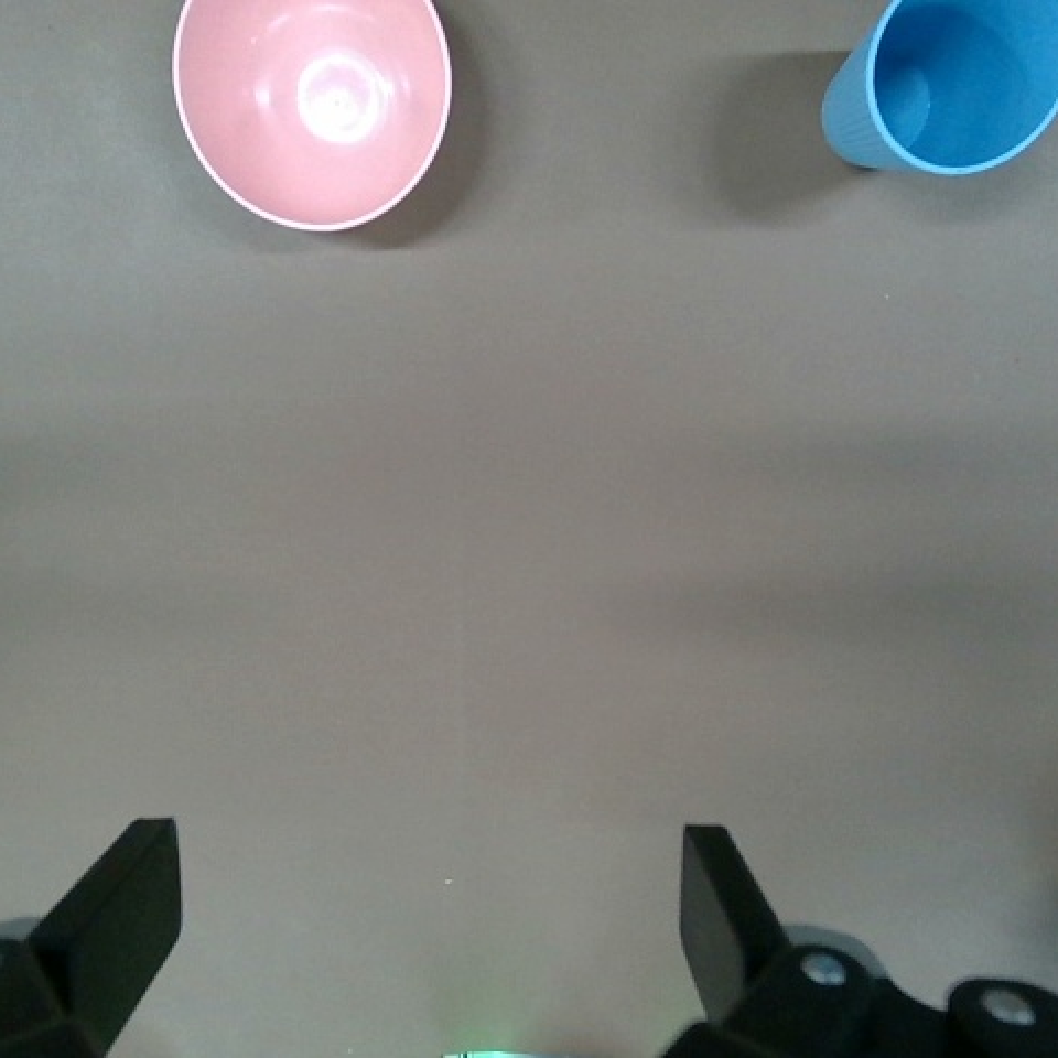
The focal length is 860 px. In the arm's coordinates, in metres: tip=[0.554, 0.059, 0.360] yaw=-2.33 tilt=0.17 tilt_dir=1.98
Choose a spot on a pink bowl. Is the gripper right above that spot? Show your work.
Pink bowl: pixel (309, 100)
Where the gripper would land: (512, 466)
Offset right in the picture ≈ -0.106 m
Offset up in the picture ≈ 0.202 m
Picture right, in the arm's axes = (cos(yaw), sin(yaw)) = (cos(-2.33), sin(-2.33)) = (-0.688, -0.725)
Picture up, in the arm's axes = (-sin(yaw), cos(yaw)) = (0.725, -0.688)
Move = offset right * picture right + offset up * picture up = -0.106 * (-0.688, -0.725) + 0.202 * (0.725, -0.688) = (0.219, -0.062) m
Target = tip + move = (0.554, 0.059) + (0.219, -0.062) = (0.773, -0.003) m
Length of the move = sqrt(0.219^2 + (-0.062)^2) = 0.228 m
Lined up (within 0.02 m)? 0.228 >= 0.02, so no
